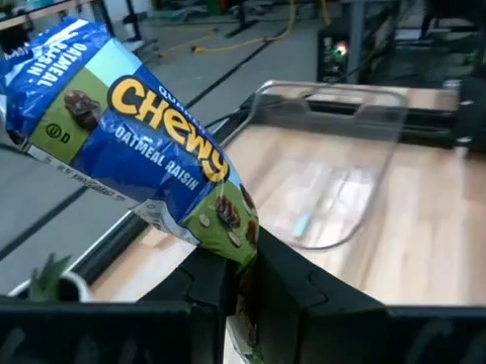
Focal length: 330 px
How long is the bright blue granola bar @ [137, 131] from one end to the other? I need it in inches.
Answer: 2.8 inches
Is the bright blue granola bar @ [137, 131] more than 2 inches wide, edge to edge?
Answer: No
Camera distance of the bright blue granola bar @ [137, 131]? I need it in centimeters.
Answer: 7.1 centimeters
